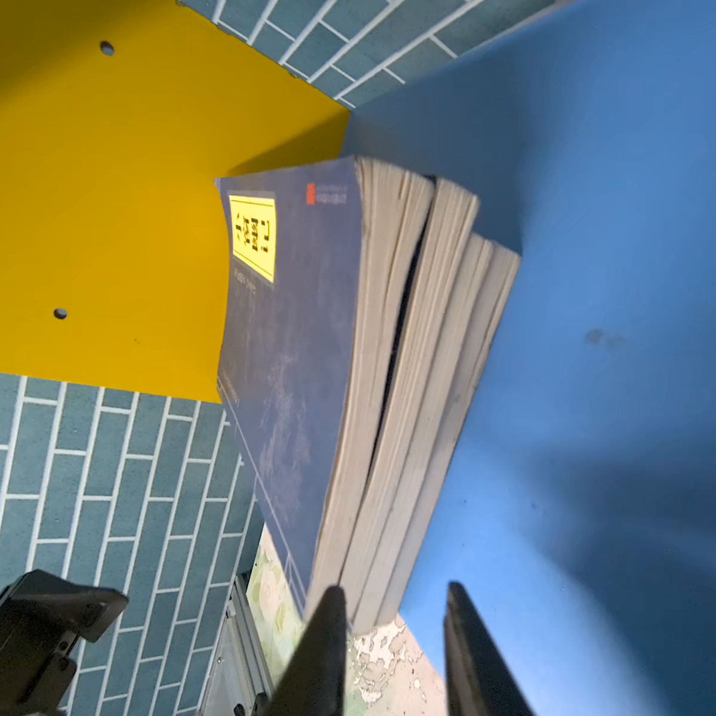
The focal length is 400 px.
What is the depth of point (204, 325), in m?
0.258
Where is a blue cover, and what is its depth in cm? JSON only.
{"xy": [288, 336], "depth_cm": 15.0}
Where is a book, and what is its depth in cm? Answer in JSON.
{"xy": [367, 292], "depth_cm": 10.1}
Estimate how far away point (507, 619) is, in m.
0.113
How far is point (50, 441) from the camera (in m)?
0.528
